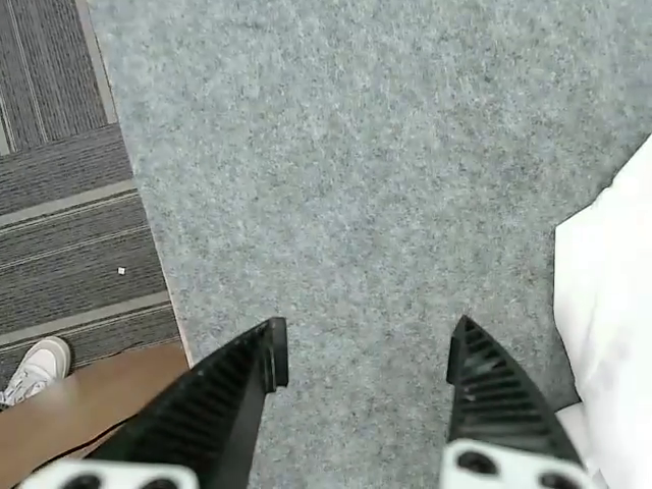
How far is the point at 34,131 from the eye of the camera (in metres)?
0.950

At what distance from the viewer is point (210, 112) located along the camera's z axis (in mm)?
216

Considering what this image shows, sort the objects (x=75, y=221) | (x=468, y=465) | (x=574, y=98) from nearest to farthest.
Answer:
1. (x=468, y=465)
2. (x=574, y=98)
3. (x=75, y=221)

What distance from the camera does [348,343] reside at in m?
0.223

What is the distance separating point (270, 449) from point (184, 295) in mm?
86

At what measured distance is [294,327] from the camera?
0.731 ft

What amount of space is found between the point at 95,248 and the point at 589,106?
3.098 feet

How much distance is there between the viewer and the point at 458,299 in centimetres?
21.9

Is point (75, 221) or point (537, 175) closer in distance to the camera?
point (537, 175)

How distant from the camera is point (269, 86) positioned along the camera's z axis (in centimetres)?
21.5

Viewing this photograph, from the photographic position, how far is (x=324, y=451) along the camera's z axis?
227 millimetres

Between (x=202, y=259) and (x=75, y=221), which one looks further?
(x=75, y=221)

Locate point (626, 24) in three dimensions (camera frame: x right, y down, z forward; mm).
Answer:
(140, -97, 207)

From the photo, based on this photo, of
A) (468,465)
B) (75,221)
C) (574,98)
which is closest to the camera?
(468,465)

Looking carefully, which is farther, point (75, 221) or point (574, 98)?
point (75, 221)

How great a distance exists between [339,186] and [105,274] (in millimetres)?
869

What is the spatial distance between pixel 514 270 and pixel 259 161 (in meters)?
0.130

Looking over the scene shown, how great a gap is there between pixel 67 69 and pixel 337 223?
37.15 inches

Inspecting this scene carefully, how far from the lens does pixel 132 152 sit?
21.8cm

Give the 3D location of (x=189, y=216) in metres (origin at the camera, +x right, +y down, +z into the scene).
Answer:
(-0.059, -0.011, 0.220)

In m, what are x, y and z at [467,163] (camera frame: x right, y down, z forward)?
(0.070, -0.036, 0.215)

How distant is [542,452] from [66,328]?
1.062m

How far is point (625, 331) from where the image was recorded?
0.194 metres
